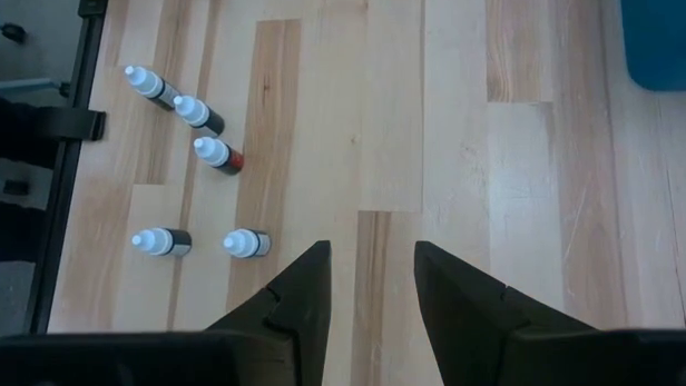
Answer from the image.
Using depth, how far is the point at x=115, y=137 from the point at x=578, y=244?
35.0 cm

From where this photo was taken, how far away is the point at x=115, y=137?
29.0 cm

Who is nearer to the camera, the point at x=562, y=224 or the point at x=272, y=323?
the point at x=272, y=323

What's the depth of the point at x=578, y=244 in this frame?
23.1 cm

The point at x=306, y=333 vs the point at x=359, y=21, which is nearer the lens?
the point at x=306, y=333

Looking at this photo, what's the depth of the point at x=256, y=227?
26.1 cm

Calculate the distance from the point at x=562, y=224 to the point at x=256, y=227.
20.6 cm

